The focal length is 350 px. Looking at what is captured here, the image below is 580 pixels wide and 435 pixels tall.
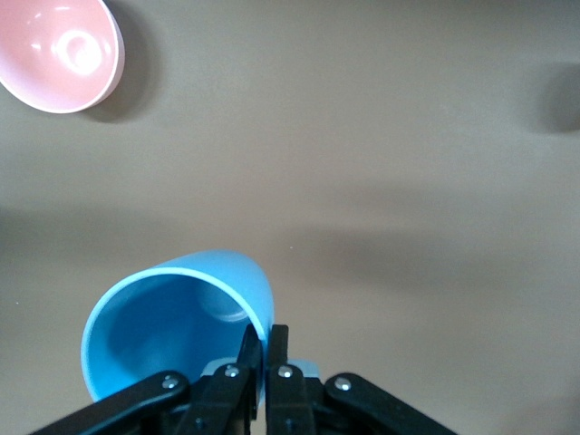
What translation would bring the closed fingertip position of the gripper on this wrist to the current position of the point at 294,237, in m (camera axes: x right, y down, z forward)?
(0.014, -0.035, 0.291)

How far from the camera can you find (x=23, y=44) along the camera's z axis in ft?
1.213

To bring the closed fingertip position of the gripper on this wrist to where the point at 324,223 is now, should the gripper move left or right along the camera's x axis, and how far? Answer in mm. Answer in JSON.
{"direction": "right", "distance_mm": 52}

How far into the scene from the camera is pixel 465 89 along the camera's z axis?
1.335 ft

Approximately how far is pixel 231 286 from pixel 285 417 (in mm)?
73

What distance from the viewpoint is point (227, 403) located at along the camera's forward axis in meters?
0.098

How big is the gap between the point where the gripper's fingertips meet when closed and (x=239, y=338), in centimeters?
8.1

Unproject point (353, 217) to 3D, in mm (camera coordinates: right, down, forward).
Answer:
(78, -2, 448)

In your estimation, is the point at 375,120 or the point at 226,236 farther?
the point at 226,236

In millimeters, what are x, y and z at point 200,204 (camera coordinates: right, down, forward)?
(-116, -18, 443)

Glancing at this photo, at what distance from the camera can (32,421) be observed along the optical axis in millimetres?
532

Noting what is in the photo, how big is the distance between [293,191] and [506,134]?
10.52 inches

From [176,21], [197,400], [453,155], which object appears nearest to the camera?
[197,400]

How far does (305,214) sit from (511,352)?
363mm

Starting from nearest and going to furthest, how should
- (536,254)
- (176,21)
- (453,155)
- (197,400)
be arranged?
(197,400) → (176,21) → (453,155) → (536,254)

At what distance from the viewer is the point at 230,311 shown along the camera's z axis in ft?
0.844

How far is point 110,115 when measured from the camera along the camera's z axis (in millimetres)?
414

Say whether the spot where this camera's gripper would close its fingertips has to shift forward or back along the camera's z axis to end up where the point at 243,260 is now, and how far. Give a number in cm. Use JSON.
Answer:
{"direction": "forward", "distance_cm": 14.3}

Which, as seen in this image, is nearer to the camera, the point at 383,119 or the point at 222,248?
the point at 383,119

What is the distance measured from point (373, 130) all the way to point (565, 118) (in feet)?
0.756

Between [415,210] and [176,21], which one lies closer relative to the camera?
[176,21]

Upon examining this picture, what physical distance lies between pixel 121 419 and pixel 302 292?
389 mm

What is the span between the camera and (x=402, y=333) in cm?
49.2

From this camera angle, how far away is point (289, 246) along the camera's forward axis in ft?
1.501

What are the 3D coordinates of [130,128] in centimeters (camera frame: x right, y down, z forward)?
(-19.5, -10.9, 41.8)

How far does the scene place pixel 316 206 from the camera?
1.455ft

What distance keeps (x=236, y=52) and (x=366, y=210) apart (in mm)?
243
